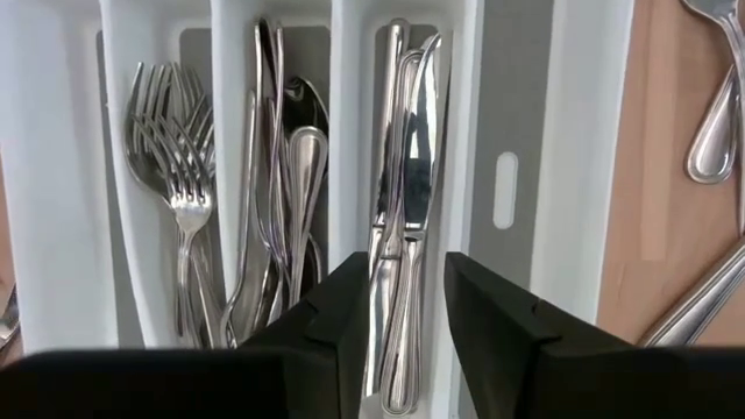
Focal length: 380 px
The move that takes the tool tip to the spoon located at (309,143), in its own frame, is 0.043 m left, 0.018 m up and 0.105 m forward.
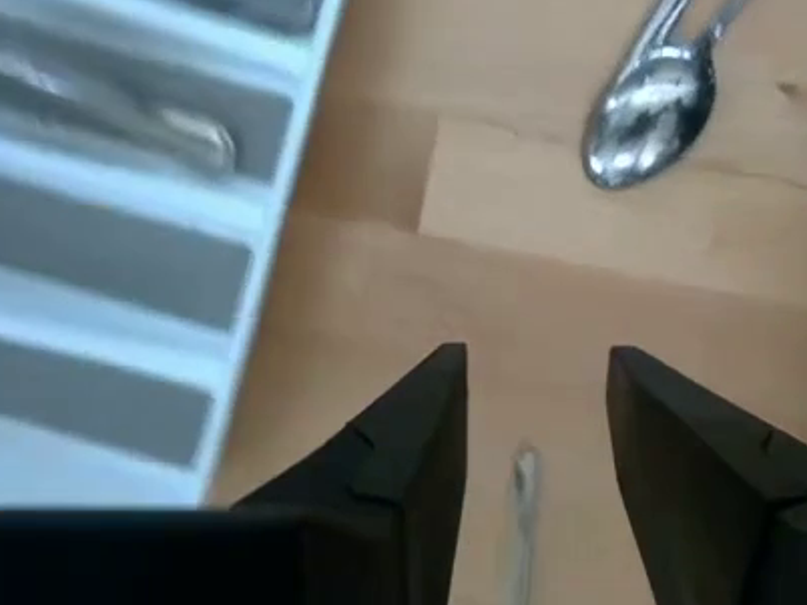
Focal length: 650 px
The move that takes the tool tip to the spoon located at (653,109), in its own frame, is 0.053 m right, 0.022 m up and 0.156 m forward.
